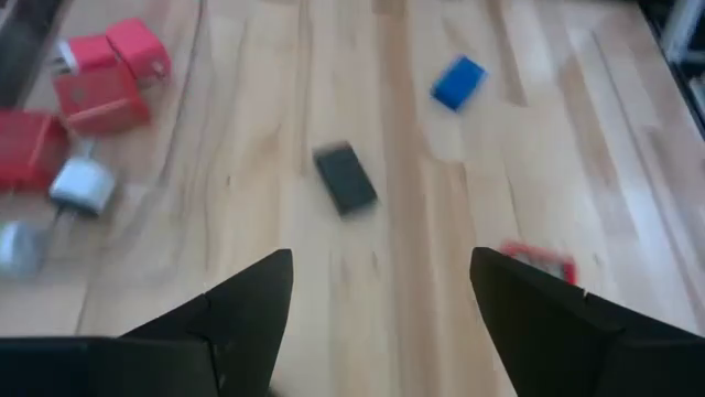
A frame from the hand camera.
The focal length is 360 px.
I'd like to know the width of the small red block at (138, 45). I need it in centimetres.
It's about 3.3 cm across.
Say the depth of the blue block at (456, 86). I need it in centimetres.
Estimated at 37.4 cm.
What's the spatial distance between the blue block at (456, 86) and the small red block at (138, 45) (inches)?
Estimated: 11.7 in.
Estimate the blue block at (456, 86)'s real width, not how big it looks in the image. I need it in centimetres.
I'd say 3.5 cm.
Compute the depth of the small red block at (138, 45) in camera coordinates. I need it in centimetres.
About 29.3 cm.
